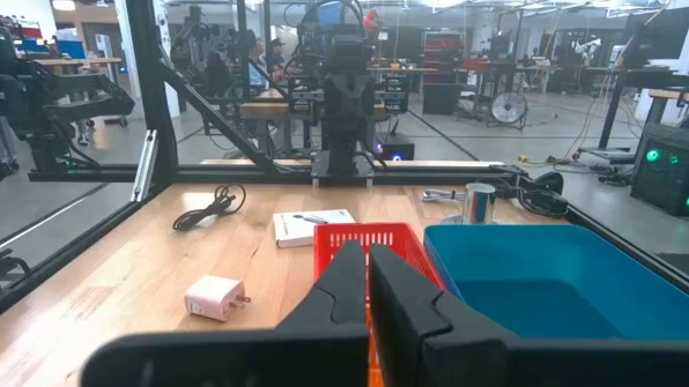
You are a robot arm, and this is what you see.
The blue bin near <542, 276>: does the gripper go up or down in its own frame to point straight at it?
down
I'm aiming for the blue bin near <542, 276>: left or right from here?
right
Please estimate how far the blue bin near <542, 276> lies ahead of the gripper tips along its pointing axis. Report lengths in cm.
28.5 cm
